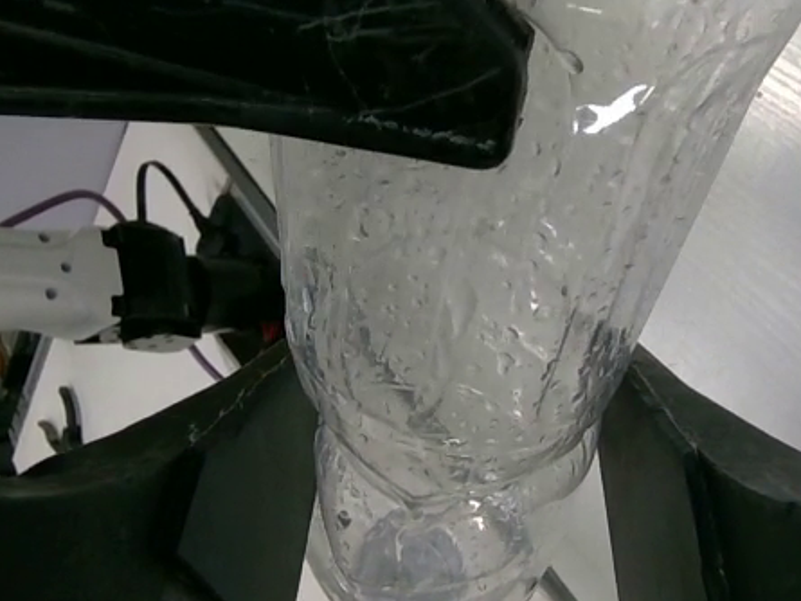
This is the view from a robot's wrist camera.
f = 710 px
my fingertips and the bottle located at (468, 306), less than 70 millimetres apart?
Yep.
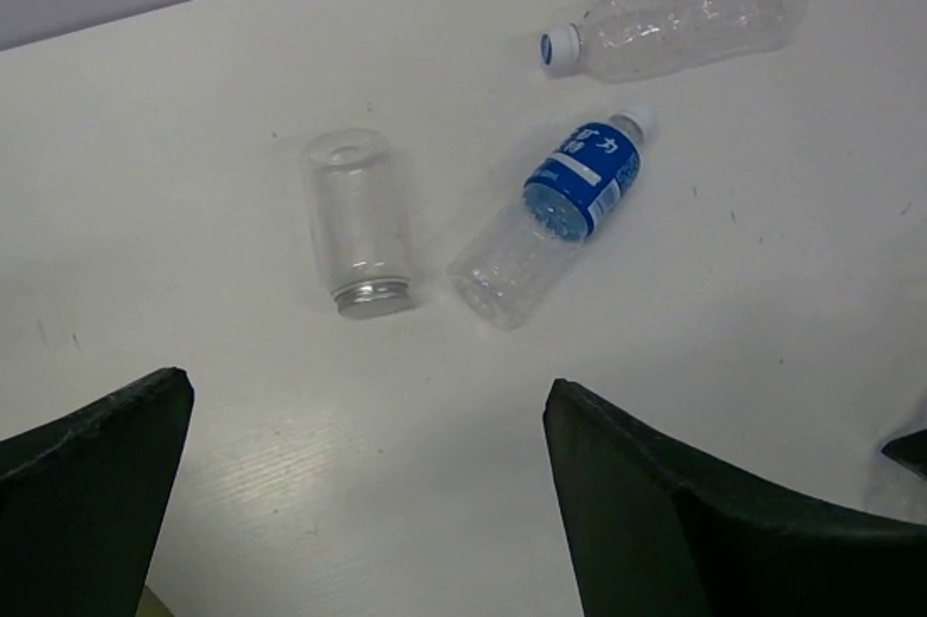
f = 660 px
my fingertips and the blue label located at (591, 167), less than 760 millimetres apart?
Yep.
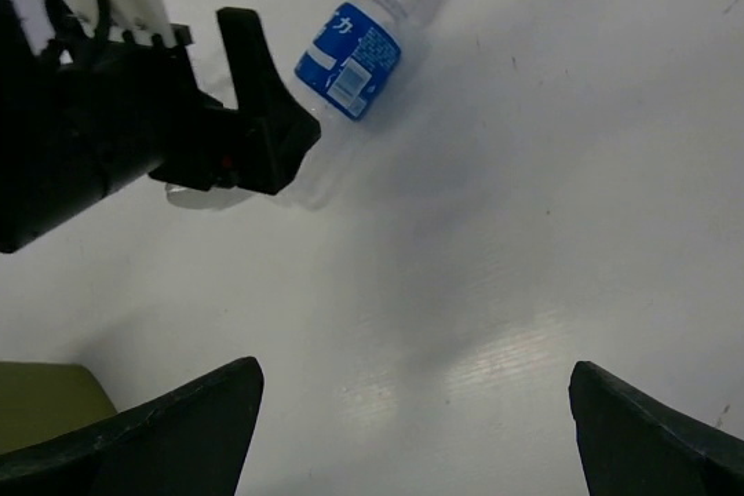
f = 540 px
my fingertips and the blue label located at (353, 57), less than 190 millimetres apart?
Nope.
